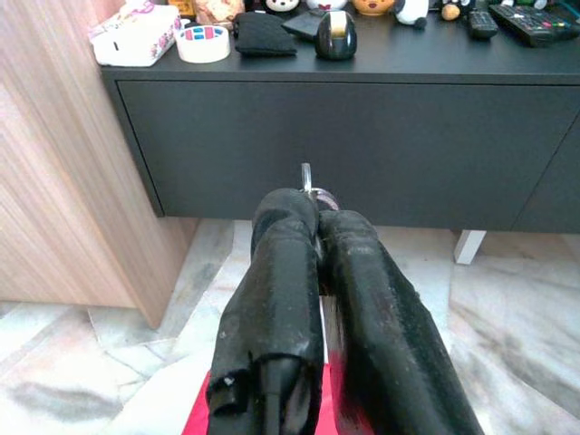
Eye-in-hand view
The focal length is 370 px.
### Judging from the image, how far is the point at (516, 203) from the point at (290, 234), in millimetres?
801 millimetres.

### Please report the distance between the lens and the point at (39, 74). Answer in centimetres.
50.1 centimetres.

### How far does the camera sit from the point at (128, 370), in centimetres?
81.1 centimetres.

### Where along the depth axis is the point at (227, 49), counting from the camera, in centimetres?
63.5 centimetres.

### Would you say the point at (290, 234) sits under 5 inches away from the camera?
Yes.

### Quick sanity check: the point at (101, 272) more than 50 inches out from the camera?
No.

